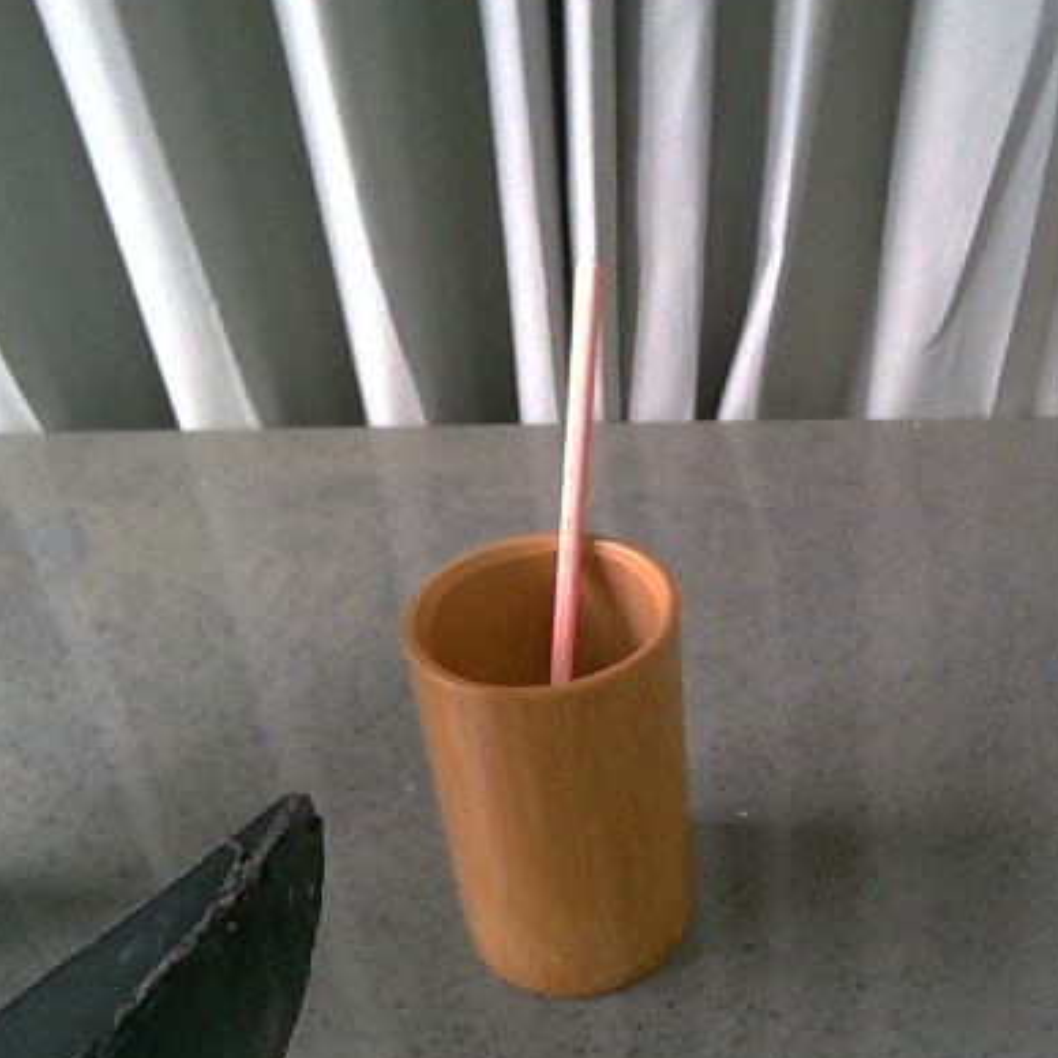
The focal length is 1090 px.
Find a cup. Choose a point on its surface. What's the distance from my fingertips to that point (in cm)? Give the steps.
Where the fingertips would meet: at (766, 827), depth ≈ 10.0 cm
Cup: at (557, 778), depth ≈ 30.1 cm
Ahead = object depth − fingertip depth = 30.1 − 10.0 = 20.1 cm
Right of the fingertips ≈ -4.2 cm
Down from the fingertips ≈ 3.1 cm
Distance = √(ahead² + right² + down²) = √(20.1² + (-4.2)² + 3.1²) = 20.8 cm
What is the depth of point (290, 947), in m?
0.091
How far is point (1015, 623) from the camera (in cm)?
52.3
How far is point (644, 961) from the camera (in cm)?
36.0
